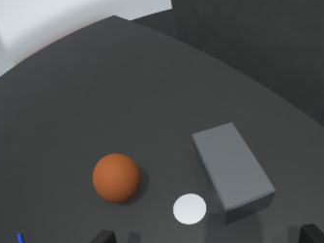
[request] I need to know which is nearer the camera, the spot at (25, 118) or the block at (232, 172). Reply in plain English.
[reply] The spot at (25, 118) and the block at (232, 172) differ in depth, and the closer of them is the block at (232, 172).
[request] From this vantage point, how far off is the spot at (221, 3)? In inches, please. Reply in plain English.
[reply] The z-distance from the camera to the spot at (221, 3) is 26.1 inches.
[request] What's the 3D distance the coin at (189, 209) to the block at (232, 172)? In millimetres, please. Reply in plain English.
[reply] The distance from the coin at (189, 209) to the block at (232, 172) is 45 millimetres.
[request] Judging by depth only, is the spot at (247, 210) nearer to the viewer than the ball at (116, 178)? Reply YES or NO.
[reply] YES.
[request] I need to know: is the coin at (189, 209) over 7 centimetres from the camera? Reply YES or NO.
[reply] YES.
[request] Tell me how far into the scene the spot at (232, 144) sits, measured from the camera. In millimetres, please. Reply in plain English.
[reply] Seen from the camera, the spot at (232, 144) lies at a depth of 145 millimetres.
